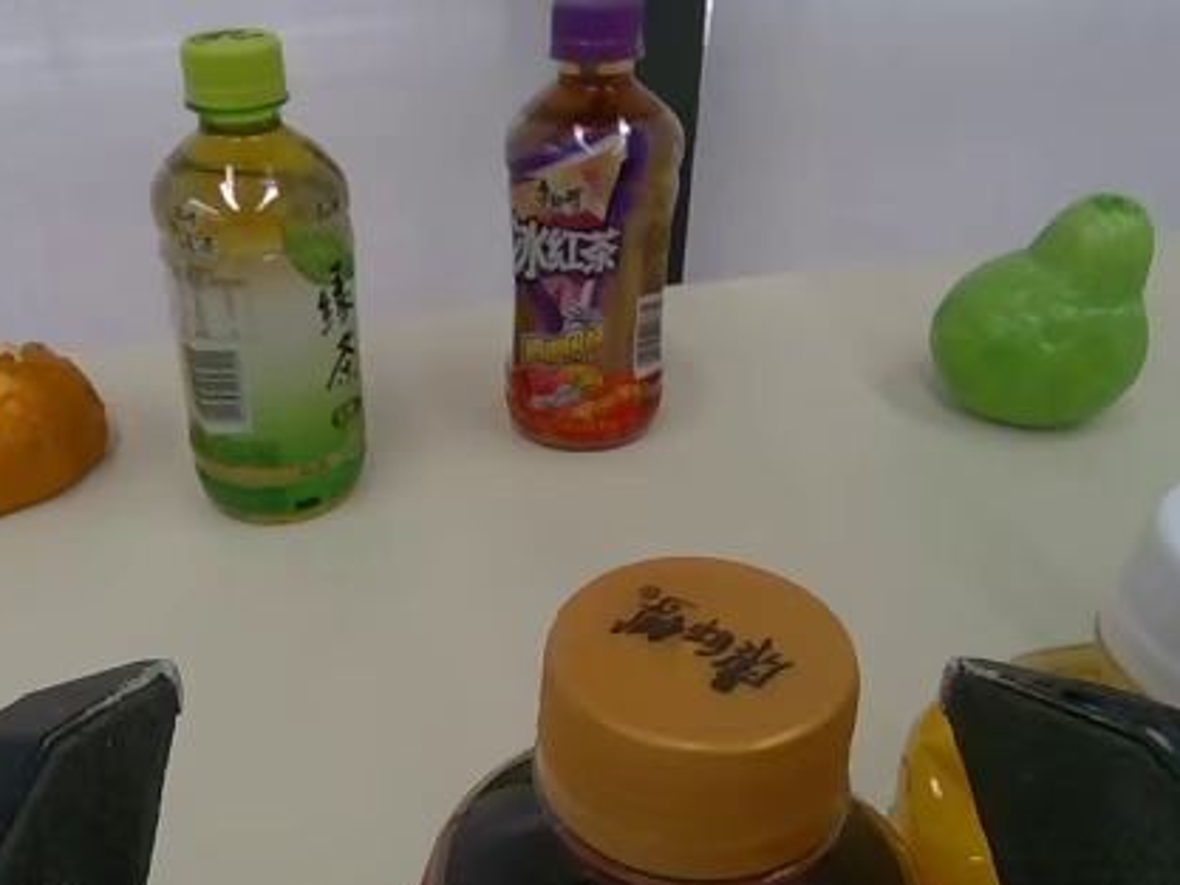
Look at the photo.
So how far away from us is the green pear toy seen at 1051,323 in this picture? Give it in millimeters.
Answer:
413 mm
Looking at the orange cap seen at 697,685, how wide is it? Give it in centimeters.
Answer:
2.8 cm
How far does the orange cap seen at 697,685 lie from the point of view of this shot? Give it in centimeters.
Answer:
10.0 cm
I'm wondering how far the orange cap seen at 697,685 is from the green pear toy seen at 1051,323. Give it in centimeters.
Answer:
38.5 cm
